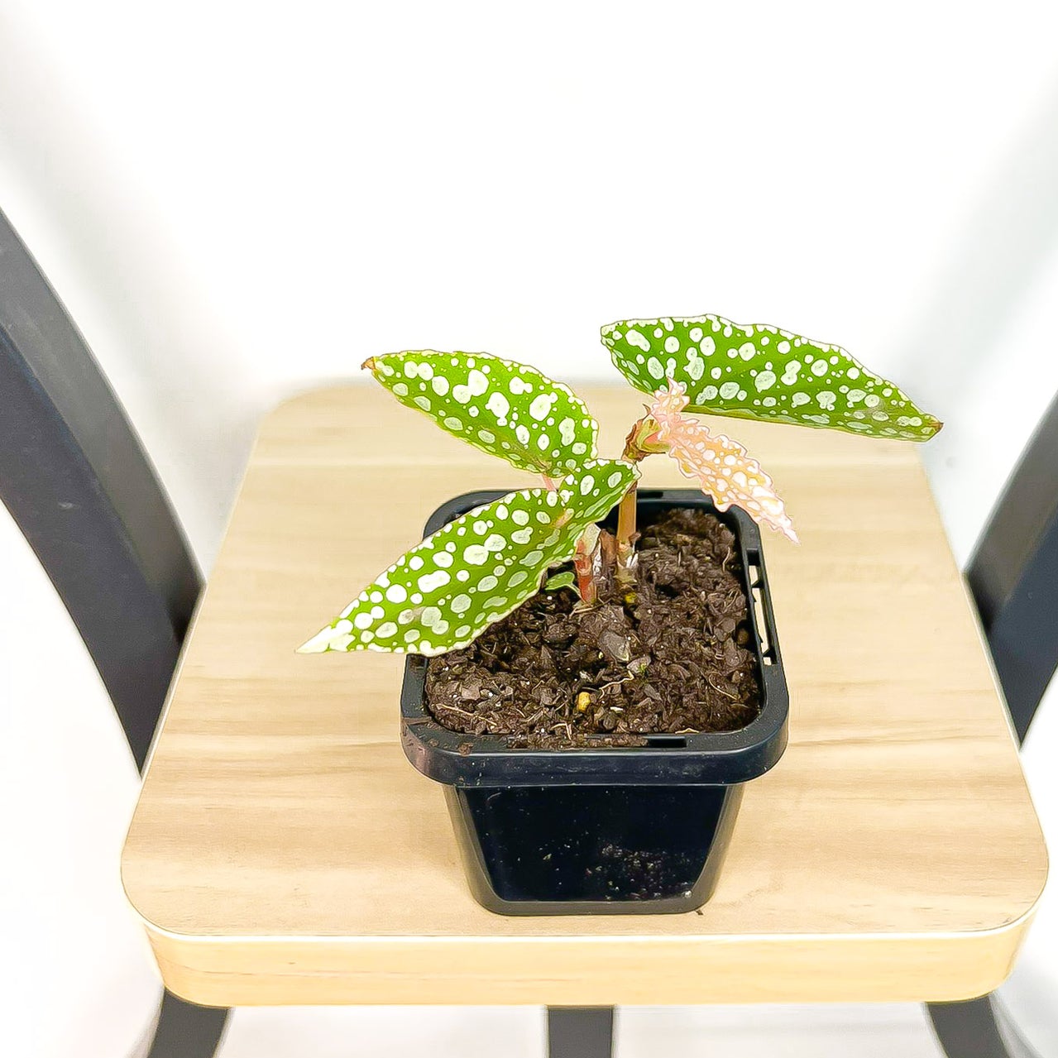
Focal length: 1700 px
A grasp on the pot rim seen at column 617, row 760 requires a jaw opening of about 101 mm.
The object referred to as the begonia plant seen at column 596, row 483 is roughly 158 mm long.
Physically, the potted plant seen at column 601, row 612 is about 165 mm in length.
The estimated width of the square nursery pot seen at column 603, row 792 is 106 mm.
